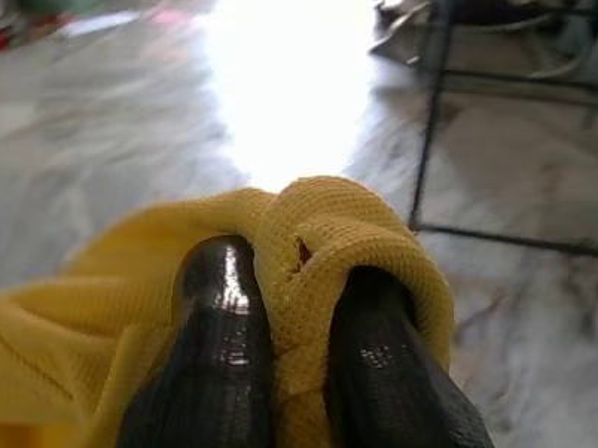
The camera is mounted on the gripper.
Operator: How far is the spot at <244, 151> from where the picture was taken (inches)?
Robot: It's 60.7 inches away.
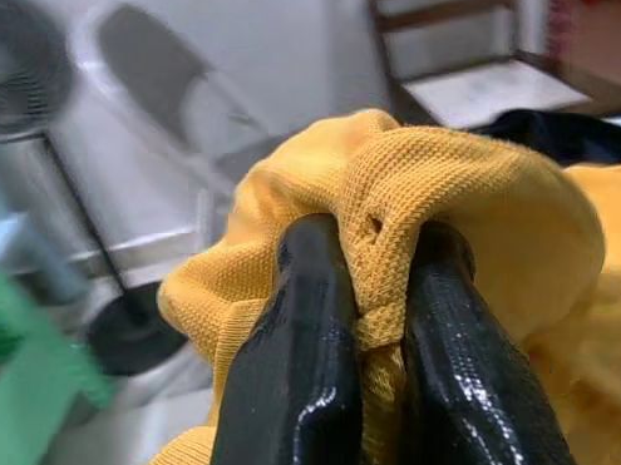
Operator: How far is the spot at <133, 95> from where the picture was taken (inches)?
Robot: It's 26.1 inches away.
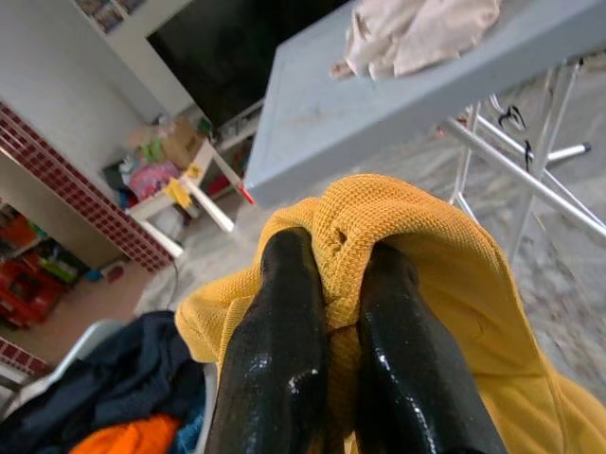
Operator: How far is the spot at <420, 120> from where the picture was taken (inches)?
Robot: It's 17.7 inches away.
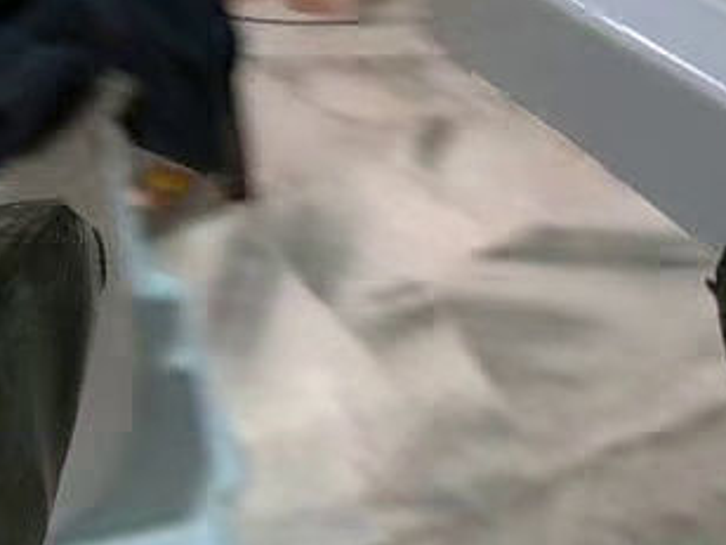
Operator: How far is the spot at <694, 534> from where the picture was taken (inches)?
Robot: It's 38.1 inches away.
